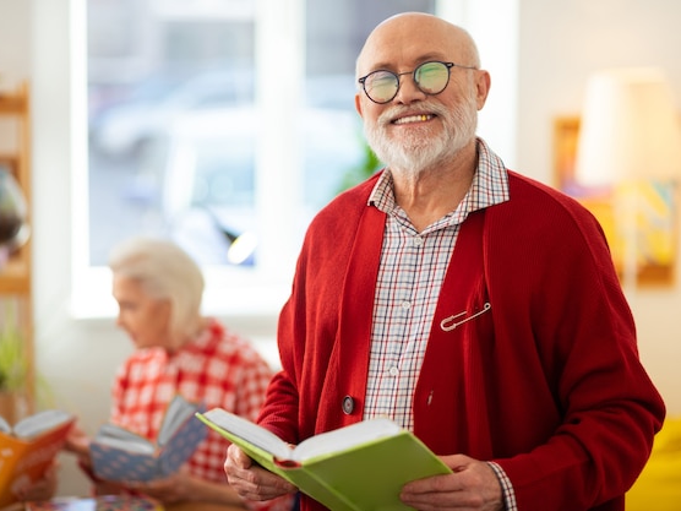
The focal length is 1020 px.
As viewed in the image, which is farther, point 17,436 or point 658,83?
point 658,83

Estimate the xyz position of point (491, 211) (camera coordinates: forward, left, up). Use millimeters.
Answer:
(1546, -230, 67)

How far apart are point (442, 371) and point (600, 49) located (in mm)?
2229

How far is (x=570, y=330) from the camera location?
4.87ft

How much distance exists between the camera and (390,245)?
1.64m

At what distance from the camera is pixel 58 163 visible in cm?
339

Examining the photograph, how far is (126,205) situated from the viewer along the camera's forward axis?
3780 mm

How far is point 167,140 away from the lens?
3809 millimetres

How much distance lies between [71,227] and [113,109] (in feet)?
1.82

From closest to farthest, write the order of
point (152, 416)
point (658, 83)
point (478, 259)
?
point (478, 259), point (152, 416), point (658, 83)

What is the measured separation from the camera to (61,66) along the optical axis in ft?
11.0

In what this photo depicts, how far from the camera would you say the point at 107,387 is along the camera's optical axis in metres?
3.40

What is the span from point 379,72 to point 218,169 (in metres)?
2.31

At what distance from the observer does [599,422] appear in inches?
56.2

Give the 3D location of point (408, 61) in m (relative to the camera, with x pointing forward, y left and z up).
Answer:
(1.58, -0.11, 0.30)

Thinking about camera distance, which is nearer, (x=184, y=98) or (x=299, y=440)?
(x=299, y=440)

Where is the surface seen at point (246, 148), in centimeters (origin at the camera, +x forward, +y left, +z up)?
(385, 35, 40)

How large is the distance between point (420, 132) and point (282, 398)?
0.52 metres

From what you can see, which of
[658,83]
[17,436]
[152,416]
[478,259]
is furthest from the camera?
[658,83]

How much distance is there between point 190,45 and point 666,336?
2015 millimetres

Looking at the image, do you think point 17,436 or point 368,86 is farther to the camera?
point 17,436

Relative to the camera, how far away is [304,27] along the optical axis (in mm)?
3839

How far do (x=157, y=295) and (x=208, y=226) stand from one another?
1269mm
